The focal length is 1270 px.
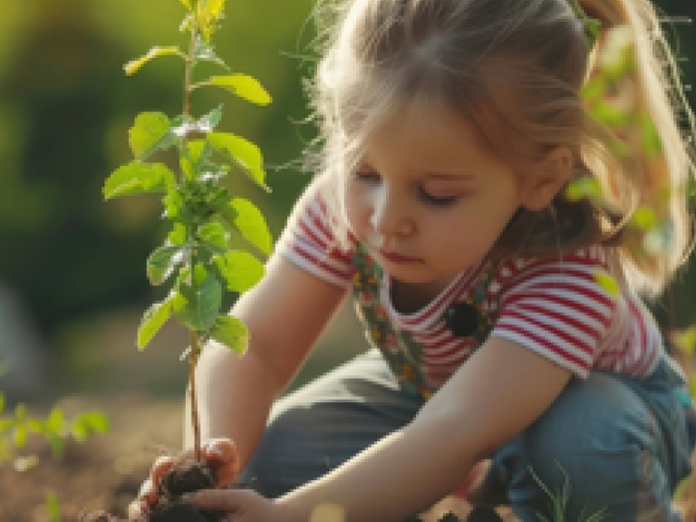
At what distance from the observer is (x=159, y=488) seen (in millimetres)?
2230

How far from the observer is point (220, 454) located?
89.6 inches

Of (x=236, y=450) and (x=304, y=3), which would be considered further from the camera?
(x=304, y=3)

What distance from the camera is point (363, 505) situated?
2251 mm

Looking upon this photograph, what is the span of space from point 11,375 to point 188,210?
7269 mm

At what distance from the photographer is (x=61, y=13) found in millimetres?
9752

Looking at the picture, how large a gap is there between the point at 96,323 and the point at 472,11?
7832 mm

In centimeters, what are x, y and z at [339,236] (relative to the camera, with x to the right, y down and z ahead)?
(-2, -5, 270)

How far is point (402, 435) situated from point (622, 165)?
0.76m

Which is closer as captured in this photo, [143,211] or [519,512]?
[519,512]

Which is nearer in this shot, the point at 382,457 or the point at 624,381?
the point at 382,457

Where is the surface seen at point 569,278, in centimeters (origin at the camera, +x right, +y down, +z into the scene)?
(44, 3, 250)

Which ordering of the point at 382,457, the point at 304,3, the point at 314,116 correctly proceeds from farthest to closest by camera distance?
1. the point at 304,3
2. the point at 314,116
3. the point at 382,457

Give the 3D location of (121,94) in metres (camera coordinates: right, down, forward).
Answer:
(-1.70, -1.25, 9.52)

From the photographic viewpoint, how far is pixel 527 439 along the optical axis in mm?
2580

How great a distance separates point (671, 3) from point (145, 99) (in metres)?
3.82

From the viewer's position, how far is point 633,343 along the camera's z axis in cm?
281

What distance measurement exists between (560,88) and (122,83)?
750cm

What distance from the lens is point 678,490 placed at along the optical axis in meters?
2.35

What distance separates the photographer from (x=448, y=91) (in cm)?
226

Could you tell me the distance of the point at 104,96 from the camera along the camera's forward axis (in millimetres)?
9591

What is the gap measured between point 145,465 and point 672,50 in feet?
20.8

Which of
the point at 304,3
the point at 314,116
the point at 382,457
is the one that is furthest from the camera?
the point at 304,3
